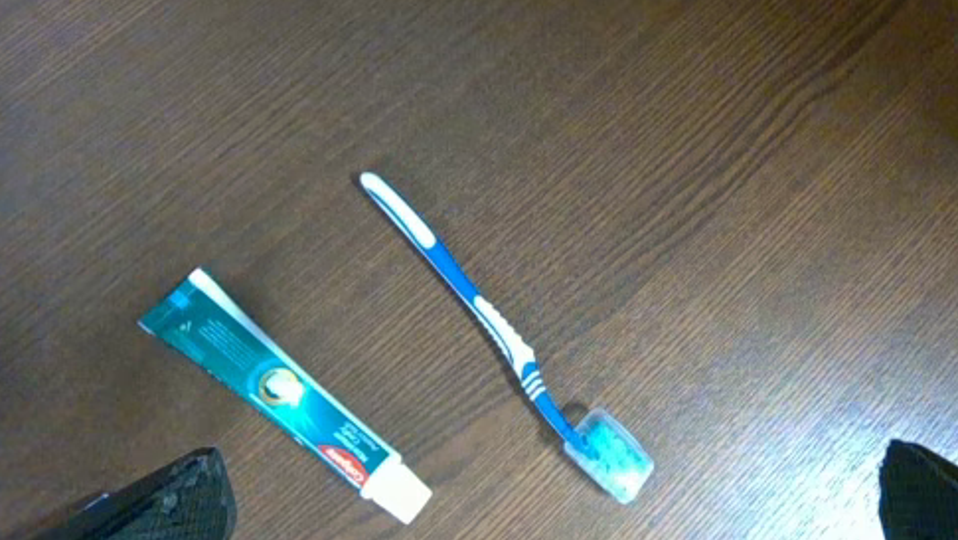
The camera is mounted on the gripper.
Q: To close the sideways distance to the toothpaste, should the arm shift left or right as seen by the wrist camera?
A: left
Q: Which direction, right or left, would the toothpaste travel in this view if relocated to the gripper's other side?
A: right
